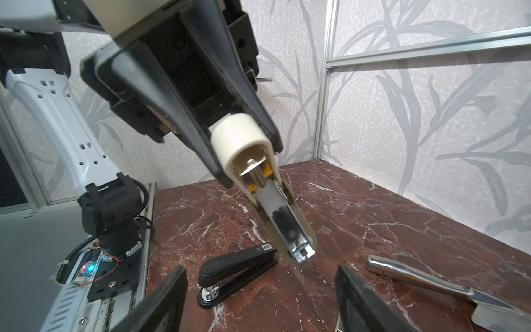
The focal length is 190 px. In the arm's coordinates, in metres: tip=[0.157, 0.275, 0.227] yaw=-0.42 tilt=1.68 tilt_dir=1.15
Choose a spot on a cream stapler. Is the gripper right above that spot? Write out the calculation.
Cream stapler: pixel (238, 135)
Spot straight below the gripper: (256, 274)
Error right in the picture: about -0.006 m
Error up in the picture: about 0.001 m
Picture right, in the arm's axes = (cos(yaw), sin(yaw)) = (cos(-0.42), sin(-0.42)) = (0.913, -0.408)
Picture up, in the arm's axes = (-sin(yaw), cos(yaw)) = (0.408, 0.913)
Move = error right * picture right + error up * picture up = -0.006 * (0.913, -0.408) + 0.001 * (0.408, 0.913) = (-0.005, 0.003) m
New position = tip + move = (0.157, 0.275) + (-0.005, 0.003) = (0.152, 0.278) m
Length of the move = sqrt((-0.005)^2 + 0.003^2) = 0.006 m
Lined up (within 0.02 m)? 0.006 < 0.02, so yes
